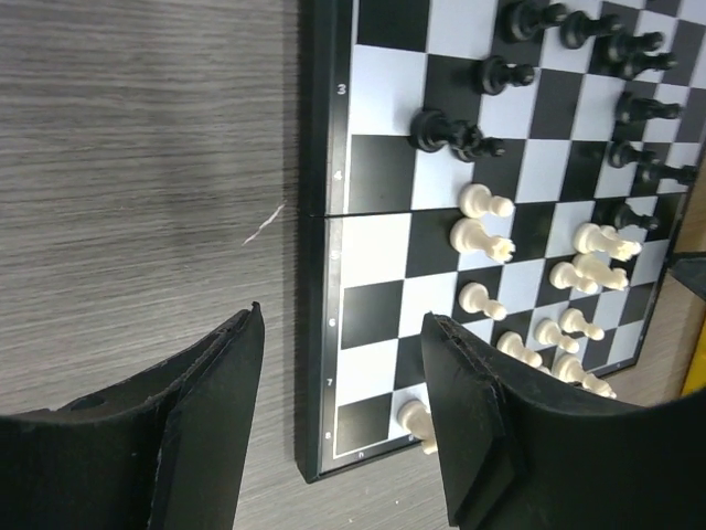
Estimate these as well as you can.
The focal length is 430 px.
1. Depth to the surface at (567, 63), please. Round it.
around 20 centimeters
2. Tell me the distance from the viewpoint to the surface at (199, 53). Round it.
around 15 centimeters
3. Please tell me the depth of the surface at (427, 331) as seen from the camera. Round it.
around 14 centimeters
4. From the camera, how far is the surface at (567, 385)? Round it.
around 8 centimeters
